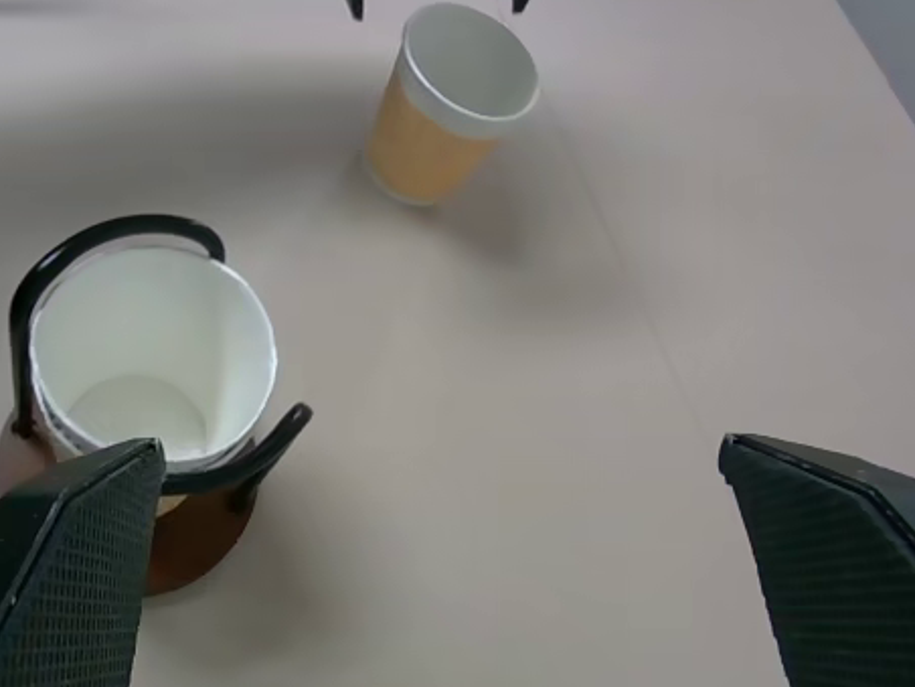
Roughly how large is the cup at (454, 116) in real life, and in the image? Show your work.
Physical size ≈ 10.1 cm
Edge pixels: (427, 203), (486, 15)
Size in pixels = √((486 - 427)² + (203 - 15)²) = 197 px
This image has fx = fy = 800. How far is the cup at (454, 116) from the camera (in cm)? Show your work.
Distance from the camera = focal length × physical size / size in pixels = 800 × 10.1 / 197 = 41.0 cm
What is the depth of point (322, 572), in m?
0.352
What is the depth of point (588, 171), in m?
0.515
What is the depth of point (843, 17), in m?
0.721
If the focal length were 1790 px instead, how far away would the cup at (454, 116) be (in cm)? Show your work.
Distance from the camera = focal length × physical size / size in pixels = 1790 × 10.1 / 197 = 91.8 cm
